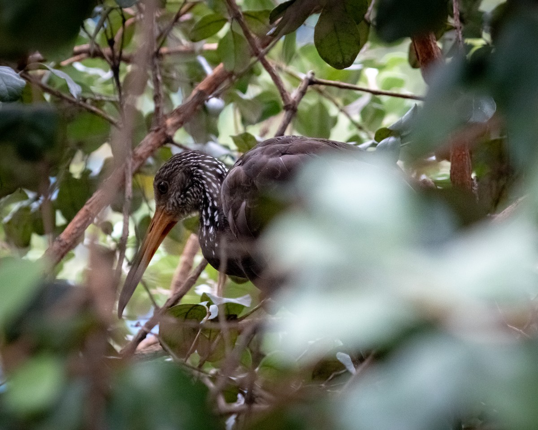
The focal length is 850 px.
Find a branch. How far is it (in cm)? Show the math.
Location: (137, 163)
Edges: (46, 257), (223, 66)
Size in the image = sqrt((223 - 46)^2 + (257 - 66)^2) = 260 px
Actual size ≈ 26.2 cm
Depth = focal length * actual size / size in the image = 850 * 26.2 / 260 = 85.7 cm
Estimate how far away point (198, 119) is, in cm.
92.0
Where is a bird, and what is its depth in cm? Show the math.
Location: (225, 202)
Edges: (118, 303), (341, 142)
Size in the image = sqrt((341 - 118)^2 + (303 - 142)^2) = 275 px
Actual size ≈ 27.4 cm
Depth = focal length * actual size / size in the image = 850 * 27.4 / 275 = 84.7 cm
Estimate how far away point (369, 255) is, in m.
0.417
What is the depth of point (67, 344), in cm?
44.9
